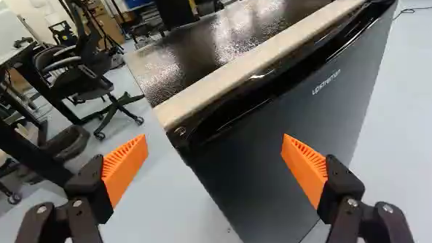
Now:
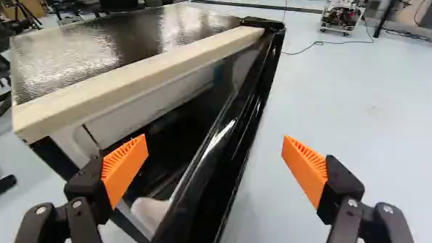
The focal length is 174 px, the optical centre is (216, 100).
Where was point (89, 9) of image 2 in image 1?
[156, 29]
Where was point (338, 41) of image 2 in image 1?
out of view
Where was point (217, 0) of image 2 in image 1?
out of view
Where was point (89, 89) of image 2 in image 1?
[208, 86]
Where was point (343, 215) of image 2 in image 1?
on the gripper
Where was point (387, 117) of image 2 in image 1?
out of view
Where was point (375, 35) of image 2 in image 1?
out of view
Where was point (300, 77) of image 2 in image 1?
[389, 57]
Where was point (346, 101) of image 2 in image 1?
out of view
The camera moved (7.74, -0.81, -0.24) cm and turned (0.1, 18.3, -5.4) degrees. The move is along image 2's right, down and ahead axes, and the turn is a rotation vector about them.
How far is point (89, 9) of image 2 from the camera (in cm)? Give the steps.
In image 1: (156, 29)
Lens distortion: small
Corrected for the turn = (156, 29) rotated by (-0.1, -18.3, 5.4) degrees = (93, 7)
Parallax in x = 93 - 89 = 4 px, too small to triangulate
Depth by eye ≈ 326.2 cm
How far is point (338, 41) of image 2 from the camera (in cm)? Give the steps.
In image 1: out of view, so can't triangulate
Depth by eye ≈ 252.6 cm
